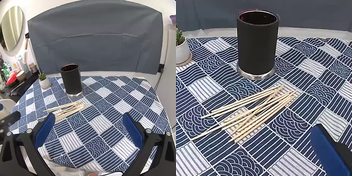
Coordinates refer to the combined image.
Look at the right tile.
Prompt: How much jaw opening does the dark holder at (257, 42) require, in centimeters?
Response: 9.9 cm

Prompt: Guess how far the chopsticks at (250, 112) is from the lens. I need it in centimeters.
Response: 38.1 cm

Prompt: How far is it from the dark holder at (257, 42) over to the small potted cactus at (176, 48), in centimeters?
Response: 24.4 cm

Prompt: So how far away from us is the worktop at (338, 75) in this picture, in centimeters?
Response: 47.5 cm

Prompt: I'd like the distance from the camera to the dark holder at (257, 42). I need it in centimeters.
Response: 39.8 cm

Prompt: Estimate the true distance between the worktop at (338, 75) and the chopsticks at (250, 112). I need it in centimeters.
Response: 31.4 cm

